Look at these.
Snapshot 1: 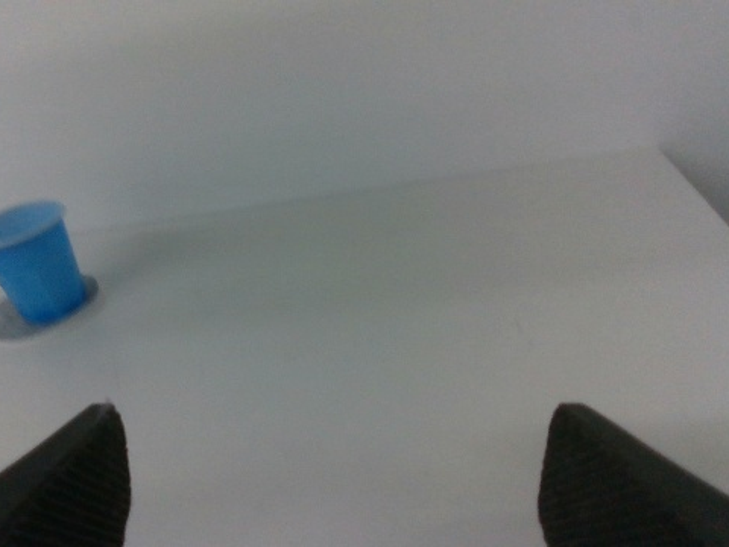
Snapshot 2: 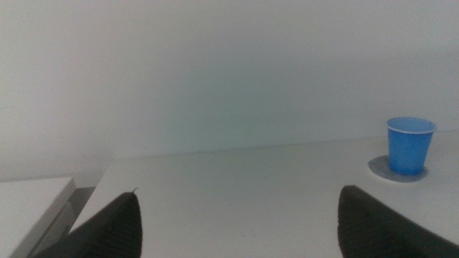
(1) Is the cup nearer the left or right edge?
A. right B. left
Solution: A
